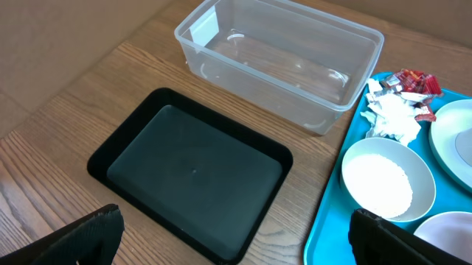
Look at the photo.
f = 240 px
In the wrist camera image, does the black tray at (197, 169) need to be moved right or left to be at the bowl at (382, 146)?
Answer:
Right
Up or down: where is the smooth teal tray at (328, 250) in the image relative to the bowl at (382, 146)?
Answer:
Down
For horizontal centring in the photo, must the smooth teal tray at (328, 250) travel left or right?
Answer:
Left
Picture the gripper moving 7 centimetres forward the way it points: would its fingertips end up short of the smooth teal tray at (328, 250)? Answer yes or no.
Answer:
Yes
